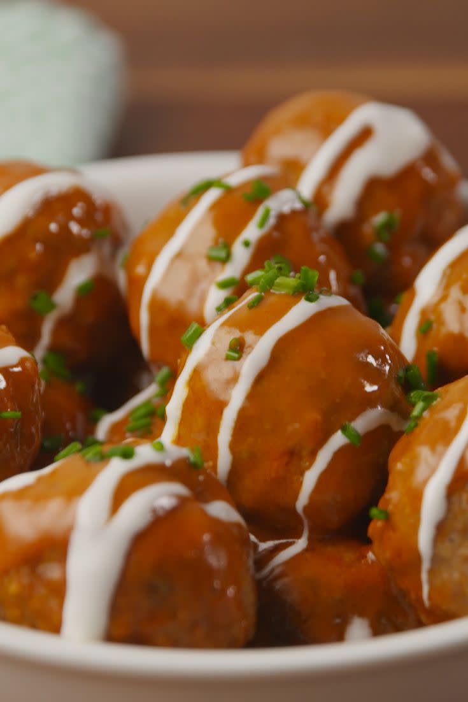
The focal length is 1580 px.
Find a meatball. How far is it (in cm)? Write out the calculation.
Pixel: (293, 408)
Edges: (261, 281), (322, 532)
Apparent span = sqrt((322 - 261)^2 + (532 - 281)^2) = 258 px
Physical span ≈ 4.0 cm
Depth = focal length * physical span / apparent span = 1580 * 4.0 / 258 = 24.5 cm
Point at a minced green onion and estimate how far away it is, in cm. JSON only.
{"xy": [204, 188], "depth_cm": 28.5}
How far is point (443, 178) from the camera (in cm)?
30.1
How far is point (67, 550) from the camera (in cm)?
22.5
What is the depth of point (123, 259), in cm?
29.7
